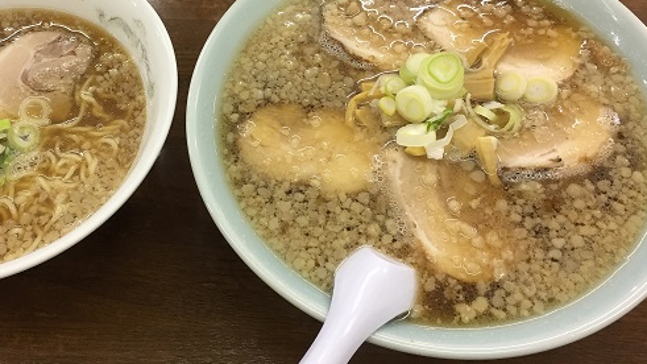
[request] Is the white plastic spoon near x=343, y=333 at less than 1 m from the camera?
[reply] yes
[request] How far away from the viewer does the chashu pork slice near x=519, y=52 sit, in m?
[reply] 0.625
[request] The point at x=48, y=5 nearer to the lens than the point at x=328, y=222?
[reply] no
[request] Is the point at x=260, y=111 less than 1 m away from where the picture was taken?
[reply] yes
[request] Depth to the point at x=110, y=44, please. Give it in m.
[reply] 0.632
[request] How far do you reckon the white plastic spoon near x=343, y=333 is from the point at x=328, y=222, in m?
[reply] 0.093
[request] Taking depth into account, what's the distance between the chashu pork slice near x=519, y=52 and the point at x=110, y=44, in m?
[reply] 0.299
